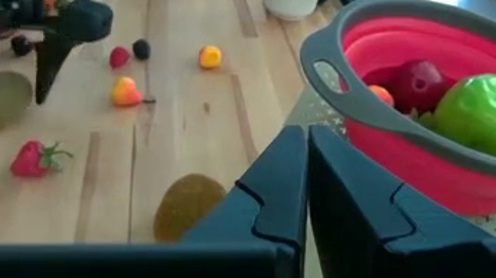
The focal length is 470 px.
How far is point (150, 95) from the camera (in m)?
0.558
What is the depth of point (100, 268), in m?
0.035
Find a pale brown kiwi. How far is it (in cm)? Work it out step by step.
Location: (195, 195)
Endpoints: (155, 234), (210, 179)
Apparent size = sqrt((210 - 155)**2 + (234 - 179)**2) = 78 px
True size ~ 6.5 cm
Distance = focal length * true size / apparent size = 470 * 6.5 / 78 = 39.2 cm
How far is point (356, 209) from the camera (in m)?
0.068
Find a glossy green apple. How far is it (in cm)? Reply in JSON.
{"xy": [493, 115], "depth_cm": 29.2}
